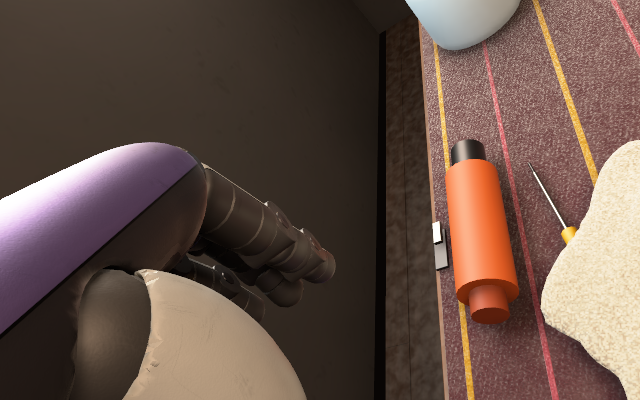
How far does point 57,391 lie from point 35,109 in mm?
1276

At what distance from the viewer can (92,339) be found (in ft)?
0.373

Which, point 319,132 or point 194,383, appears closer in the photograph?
point 194,383

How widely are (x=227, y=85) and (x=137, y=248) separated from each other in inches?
68.18

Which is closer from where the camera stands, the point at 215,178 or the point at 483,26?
the point at 215,178

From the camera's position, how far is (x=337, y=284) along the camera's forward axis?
6.199 ft

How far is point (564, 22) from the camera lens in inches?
45.37

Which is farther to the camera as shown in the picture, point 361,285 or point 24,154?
point 361,285

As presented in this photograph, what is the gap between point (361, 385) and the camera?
178.4cm

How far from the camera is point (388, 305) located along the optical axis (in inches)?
78.56

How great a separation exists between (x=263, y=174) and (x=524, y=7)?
0.945 metres

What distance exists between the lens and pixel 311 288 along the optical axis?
1.761 m

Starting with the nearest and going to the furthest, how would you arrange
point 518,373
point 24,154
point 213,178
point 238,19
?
point 213,178
point 518,373
point 24,154
point 238,19

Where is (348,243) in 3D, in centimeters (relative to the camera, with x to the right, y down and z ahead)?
(11.3, 17.2, 205.0)

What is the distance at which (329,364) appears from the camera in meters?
1.691

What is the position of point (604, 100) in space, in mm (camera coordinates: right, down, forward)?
(533, -186, 971)

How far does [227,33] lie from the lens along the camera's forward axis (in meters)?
1.918

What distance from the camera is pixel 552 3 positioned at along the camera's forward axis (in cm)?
121.3

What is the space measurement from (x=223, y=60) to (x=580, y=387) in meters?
1.517

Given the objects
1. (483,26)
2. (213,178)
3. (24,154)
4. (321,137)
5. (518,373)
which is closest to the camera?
(213,178)

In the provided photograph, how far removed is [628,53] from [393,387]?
1265mm

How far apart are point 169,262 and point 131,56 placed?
1472 millimetres

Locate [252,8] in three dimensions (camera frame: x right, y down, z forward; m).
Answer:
(-0.277, -0.785, 2.124)
